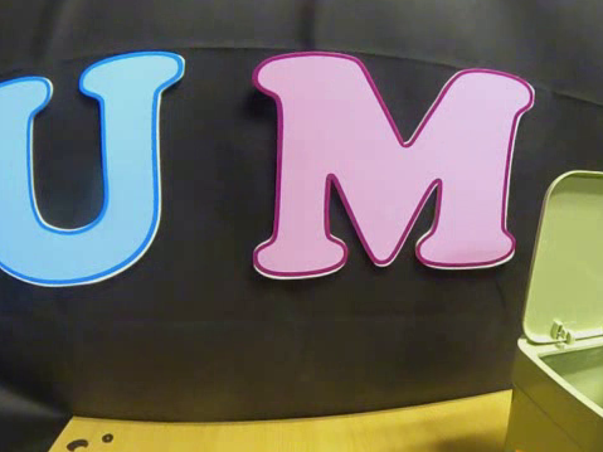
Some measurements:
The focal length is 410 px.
[INFO] depth to the spot at pixel 315,77 (m): 0.413
[INFO] depth to the spot at pixel 256,33 (m): 0.405
[INFO] depth to the spot at pixel 304,92 (m): 0.416
